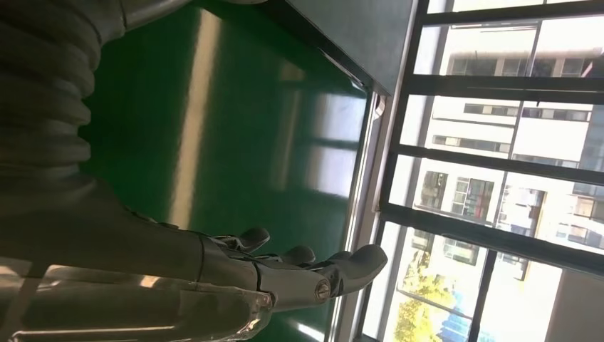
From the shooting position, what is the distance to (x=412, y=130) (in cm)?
243.1

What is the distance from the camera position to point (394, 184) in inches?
97.30

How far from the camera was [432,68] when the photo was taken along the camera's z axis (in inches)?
94.72
